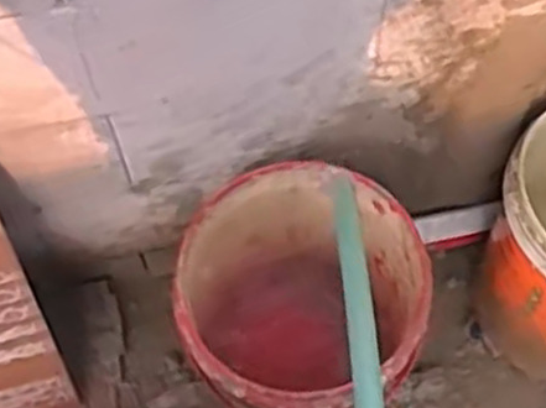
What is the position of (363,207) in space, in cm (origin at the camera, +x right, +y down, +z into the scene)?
(12.3, 0.4, 127.1)

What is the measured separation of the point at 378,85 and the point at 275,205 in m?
0.246

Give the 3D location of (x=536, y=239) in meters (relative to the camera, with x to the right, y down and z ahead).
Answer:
(0.344, 0.047, 1.202)

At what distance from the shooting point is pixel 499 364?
59.44 inches

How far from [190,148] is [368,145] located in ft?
0.877

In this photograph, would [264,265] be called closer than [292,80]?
No

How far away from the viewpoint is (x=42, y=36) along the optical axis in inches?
37.99

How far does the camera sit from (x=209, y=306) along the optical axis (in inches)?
58.73

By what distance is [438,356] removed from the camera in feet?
4.964

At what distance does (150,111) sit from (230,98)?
0.327 feet

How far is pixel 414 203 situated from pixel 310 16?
1.912ft

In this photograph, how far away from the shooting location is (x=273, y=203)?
4.345 ft

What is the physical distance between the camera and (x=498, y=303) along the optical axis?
56.37 inches

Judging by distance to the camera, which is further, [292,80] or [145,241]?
[145,241]

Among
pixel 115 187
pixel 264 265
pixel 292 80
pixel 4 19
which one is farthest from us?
pixel 264 265

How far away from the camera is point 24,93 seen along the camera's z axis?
3.452ft

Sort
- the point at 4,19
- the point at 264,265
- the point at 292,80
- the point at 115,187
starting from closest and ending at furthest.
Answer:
the point at 4,19, the point at 292,80, the point at 115,187, the point at 264,265

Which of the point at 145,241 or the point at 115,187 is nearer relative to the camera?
the point at 115,187

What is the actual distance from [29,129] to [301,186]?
1.223 ft

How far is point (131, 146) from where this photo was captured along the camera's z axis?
1.211 meters

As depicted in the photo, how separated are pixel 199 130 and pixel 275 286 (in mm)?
356

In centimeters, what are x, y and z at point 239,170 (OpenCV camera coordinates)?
(-4.7, -4.8, 132.1)

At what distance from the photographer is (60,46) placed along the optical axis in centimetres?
98.5
